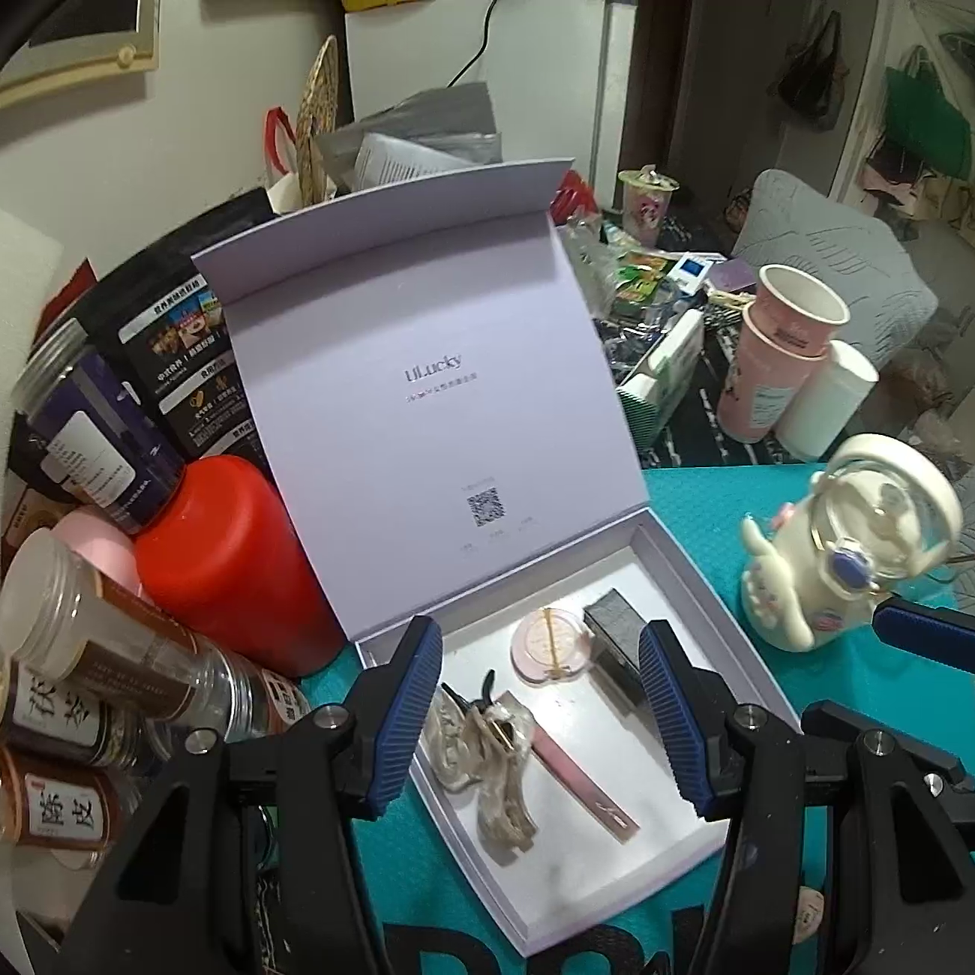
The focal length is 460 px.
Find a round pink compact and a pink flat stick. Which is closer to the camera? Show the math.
Round pink compact: at (548, 645), depth ≈ 30.7 cm
Pink flat stick: at (583, 776), depth ≈ 26.1 cm
Compare the depths: 26.1 < 30.7
Closer: pink flat stick
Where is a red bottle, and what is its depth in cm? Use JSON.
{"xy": [229, 554], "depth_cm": 19.4}
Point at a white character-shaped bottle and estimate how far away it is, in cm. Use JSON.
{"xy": [845, 547], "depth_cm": 21.2}
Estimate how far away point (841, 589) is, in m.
0.22
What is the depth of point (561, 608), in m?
0.33
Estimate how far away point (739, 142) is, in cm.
186.1
